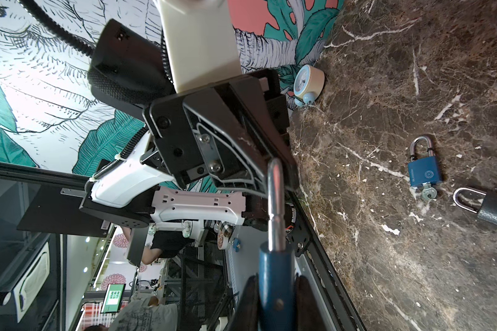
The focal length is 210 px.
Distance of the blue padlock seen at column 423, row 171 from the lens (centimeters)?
Around 29.4 centimeters
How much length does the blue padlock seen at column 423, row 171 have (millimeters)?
Around 77 millimeters
